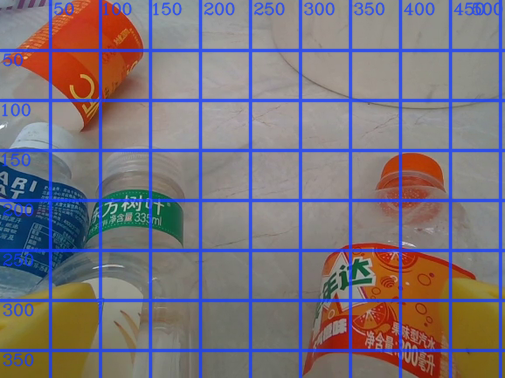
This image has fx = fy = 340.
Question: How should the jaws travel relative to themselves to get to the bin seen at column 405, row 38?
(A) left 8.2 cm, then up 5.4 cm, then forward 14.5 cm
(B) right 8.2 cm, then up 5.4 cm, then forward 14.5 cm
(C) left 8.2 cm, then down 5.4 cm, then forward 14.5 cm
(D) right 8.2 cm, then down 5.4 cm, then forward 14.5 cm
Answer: (B)

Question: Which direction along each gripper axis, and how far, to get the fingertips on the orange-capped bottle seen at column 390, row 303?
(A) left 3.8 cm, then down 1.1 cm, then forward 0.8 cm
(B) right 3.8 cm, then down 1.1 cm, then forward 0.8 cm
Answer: (B)

